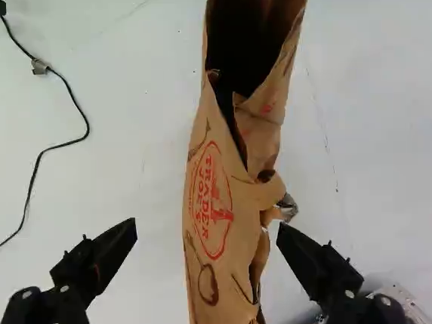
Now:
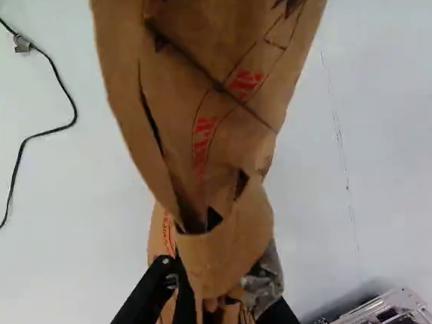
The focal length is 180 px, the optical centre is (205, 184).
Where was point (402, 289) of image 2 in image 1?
[394, 285]
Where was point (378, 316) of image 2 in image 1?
hidden
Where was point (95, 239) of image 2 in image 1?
hidden
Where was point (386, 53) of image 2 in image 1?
[366, 67]
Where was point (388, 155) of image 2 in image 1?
[373, 160]
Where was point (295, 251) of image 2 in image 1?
hidden
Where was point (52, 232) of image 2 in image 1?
[66, 236]
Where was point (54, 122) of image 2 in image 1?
[69, 136]
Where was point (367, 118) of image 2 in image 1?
[351, 126]
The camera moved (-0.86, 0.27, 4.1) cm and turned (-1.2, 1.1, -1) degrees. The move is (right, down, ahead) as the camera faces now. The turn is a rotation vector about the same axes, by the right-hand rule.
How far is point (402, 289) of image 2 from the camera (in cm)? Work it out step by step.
Same point in image 1: (394, 285)
Lens distortion: too large to triangulate
Estimated depth ≈ 39.7 cm
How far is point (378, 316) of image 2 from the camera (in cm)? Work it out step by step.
Same point in image 1: hidden, so can't triangulate
Estimated depth ≈ 40.7 cm
